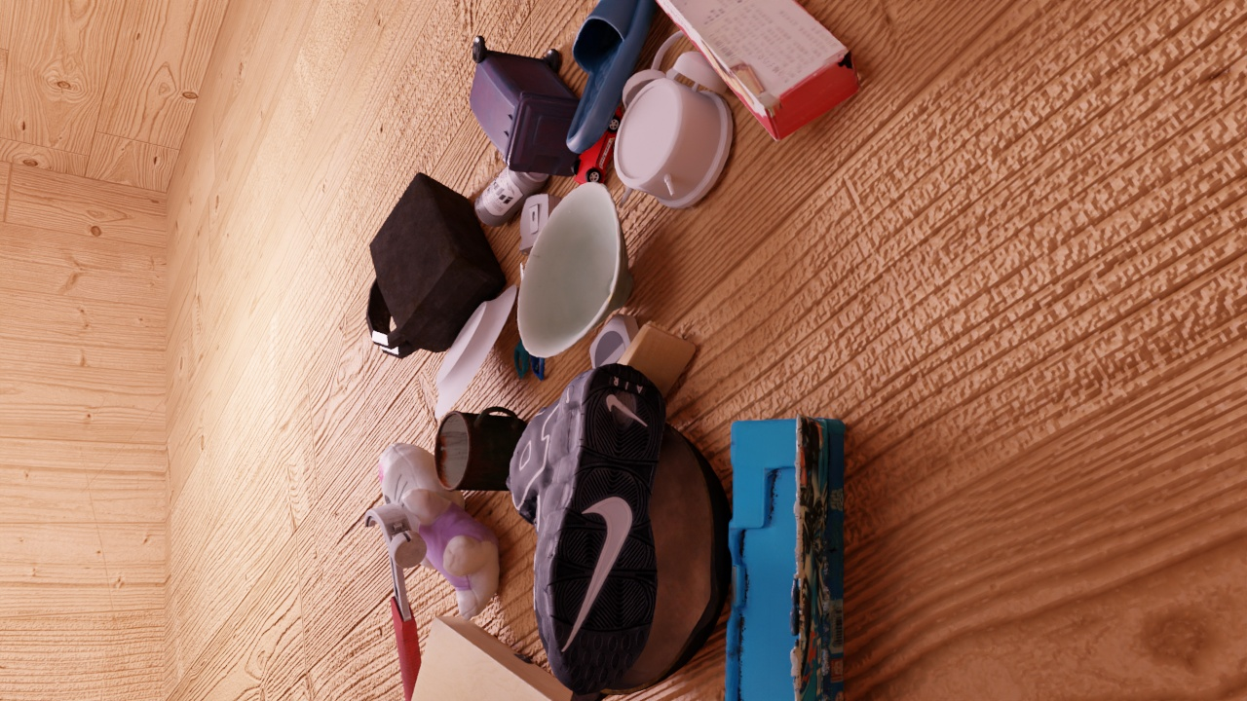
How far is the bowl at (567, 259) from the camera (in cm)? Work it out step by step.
Edges: (607, 188), (526, 350)
Actual size across the view ≈ 17.0 cm
Apparent size = sqrt((607 - 526)^2 + (350 - 188)^2) = 181 px
Focal length ≈ 890 px
Distance = focal length * actual size / apparent size = 890 * 17.0 / 181 = 83.6 cm
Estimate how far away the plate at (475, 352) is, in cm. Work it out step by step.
Edges: (516, 286), (434, 414)
Actual size across the view ≈ 17.1 cm
Apparent size = sqrt((516 - 434)^2 + (414 - 286)^2) = 152 px
Distance = focal length * actual size / apparent size = 890 * 17.1 / 152 = 100.1 cm
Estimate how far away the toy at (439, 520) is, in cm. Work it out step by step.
Edges: (390, 445), (492, 598)
Actual size across the view ≈ 20.9 cm
Apparent size = sqrt((492 - 390)^2 + (598 - 445)^2) = 184 px
Distance = focal length * actual size / apparent size = 890 * 20.9 / 184 = 101.1 cm
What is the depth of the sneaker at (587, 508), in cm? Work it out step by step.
Edges: (602, 365), (581, 694)
Actual size across the view ≈ 26.9 cm
Apparent size = sqrt((602 - 581)^2 + (694 - 365)^2) = 330 px
Distance = focal length * actual size / apparent size = 890 * 26.9 / 330 = 72.5 cm
